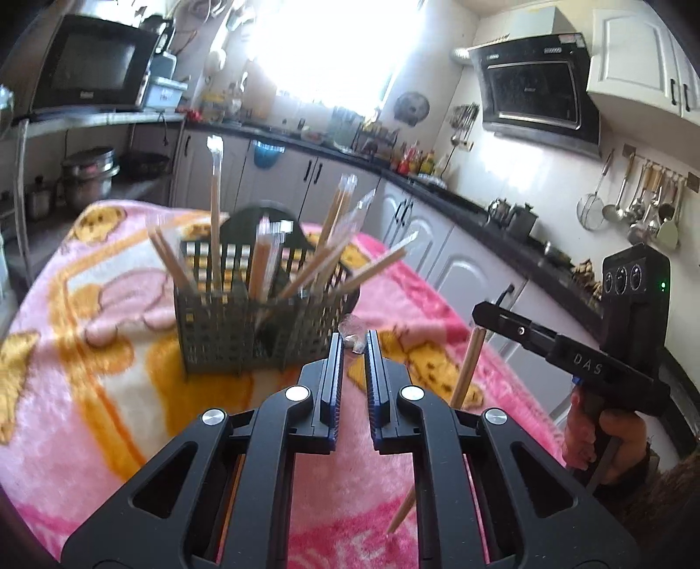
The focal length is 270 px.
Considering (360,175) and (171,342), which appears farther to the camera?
(360,175)

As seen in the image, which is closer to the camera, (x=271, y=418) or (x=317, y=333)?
(x=271, y=418)

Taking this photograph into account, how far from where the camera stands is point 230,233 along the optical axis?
0.805 feet

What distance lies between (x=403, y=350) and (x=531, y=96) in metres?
1.456

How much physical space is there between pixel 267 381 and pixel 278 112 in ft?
6.674

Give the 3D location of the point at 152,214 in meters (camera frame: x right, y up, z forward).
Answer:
(-0.441, 0.146, 0.476)

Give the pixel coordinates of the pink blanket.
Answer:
(88, 416)

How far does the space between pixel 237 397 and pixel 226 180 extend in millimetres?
1472

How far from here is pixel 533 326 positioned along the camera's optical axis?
14.8cm

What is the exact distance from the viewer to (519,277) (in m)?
0.621

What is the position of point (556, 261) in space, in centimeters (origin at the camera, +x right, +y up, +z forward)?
(81.2, 7.0, 82.7)

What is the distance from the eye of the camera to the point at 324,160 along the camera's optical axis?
146.4 centimetres

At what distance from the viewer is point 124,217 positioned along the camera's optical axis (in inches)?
16.37

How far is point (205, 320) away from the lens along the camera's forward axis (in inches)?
8.03

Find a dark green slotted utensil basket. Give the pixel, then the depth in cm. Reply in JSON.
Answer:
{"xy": [263, 324], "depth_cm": 24.1}

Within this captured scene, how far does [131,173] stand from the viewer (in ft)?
3.029

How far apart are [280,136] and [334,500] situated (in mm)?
1648

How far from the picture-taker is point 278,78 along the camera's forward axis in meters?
1.548

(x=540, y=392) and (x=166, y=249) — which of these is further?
(x=540, y=392)
